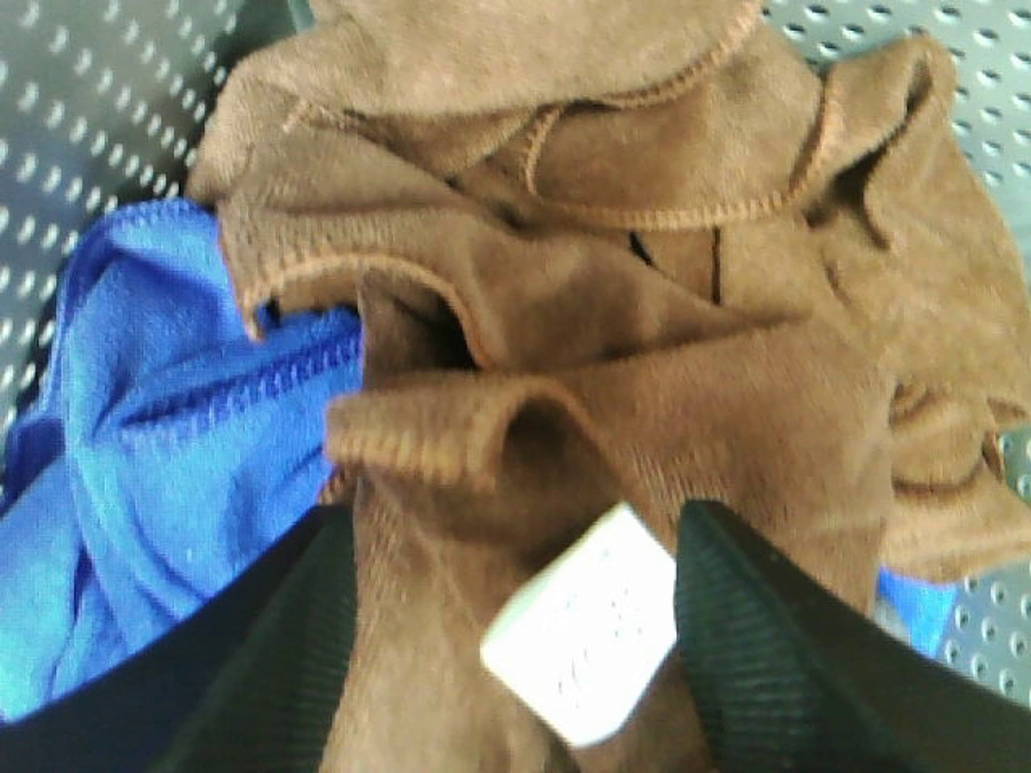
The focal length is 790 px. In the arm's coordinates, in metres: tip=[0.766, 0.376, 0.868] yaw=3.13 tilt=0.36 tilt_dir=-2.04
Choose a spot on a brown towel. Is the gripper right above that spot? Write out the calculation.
Brown towel: pixel (656, 266)
Where the gripper would land: (482, 510)
Gap right in the image ≈ 0.053 m
Gap up in the image ≈ 0.051 m
Image right, in the arm's axes = (cos(yaw), sin(yaw)) = (cos(3.13), sin(3.13)) = (-1.000, 0.012)
Image up, in the arm's axes = (-sin(yaw), cos(yaw)) = (-0.012, -1.000)
Move = gap right · image right + gap up · image up = 0.053 · (-1.000, 0.012) + 0.051 · (-0.012, -1.000) = (-0.054, -0.050) m
Goal = tip + move = (0.766, 0.376) + (-0.054, -0.050) = (0.712, 0.326) m
Length of the move = √((-0.054)² + (-0.050)²) = 0.074 m
Lined up (within 0.02 m)? 0.074 ≥ 0.02, so no
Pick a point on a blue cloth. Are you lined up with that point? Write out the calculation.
Blue cloth: pixel (166, 450)
Where the gripper would land: (482, 510)
Gap right in the image ≈ -0.059 m
Gap up in the image ≈ 0.010 m
Image right, in the arm's axes = (cos(yaw), sin(yaw)) = (cos(3.13), sin(3.13)) = (-1.000, 0.012)
Image up, in the arm's axes = (-sin(yaw), cos(yaw)) = (-0.012, -1.000)
Move = gap right · image right + gap up · image up = -0.059 · (-1.000, 0.012) + 0.010 · (-0.012, -1.000) = (0.059, -0.011) m
Goal = tip + move = (0.766, 0.376) + (0.059, -0.011) = (0.825, 0.365) m
Length of the move = √(0.059² + (-0.011)²) = 0.060 m
Lined up (within 0.02 m)? 0.060 ≥ 0.02, so no
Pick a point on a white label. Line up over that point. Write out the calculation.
White label: pixel (582, 640)
Where the gripper would land: (482, 510)
Gap right in the image ≈ 0.017 m
Gap up in the image ≈ -0.020 m
Image right, in the arm's axes = (cos(yaw), sin(yaw)) = (cos(3.13), sin(3.13)) = (-1.000, 0.012)
Image up, in the arm's axes = (-sin(yaw), cos(yaw)) = (-0.012, -1.000)
Move = gap right · image right + gap up · image up = 0.017 · (-1.000, 0.012) + (-0.020) · (-0.012, -1.000) = (-0.017, 0.020) m
Goal = tip + move = (0.766, 0.376) + (-0.017, 0.020) = (0.749, 0.396) m
Length of the move = √((-0.017)² + 0.020²) = 0.026 m
Lined up already (within 0.02 m)? 0.026 ≥ 0.02, so no
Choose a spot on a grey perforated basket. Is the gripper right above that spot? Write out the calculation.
Grey perforated basket: pixel (108, 81)
Where the gripper would land: (482, 510)
Gap right in the image ≈ -0.069 m
Gap up in the image ≈ 0.078 m
Image right, in the arm's axes = (cos(yaw), sin(yaw)) = (cos(3.13), sin(3.13)) = (-1.000, 0.012)
Image up, in the arm's axes = (-sin(yaw), cos(yaw)) = (-0.012, -1.000)
Move = gap right · image right + gap up · image up = -0.069 · (-1.000, 0.012) + 0.078 · (-0.012, -1.000) = (0.068, -0.079) m
Goal = tip + move = (0.766, 0.376) + (0.068, -0.079) = (0.834, 0.297) m
Length of the move = √(0.068² + (-0.079)²) = 0.104 m
Lined up (within 0.02 m)? 0.104 ≥ 0.02, so no
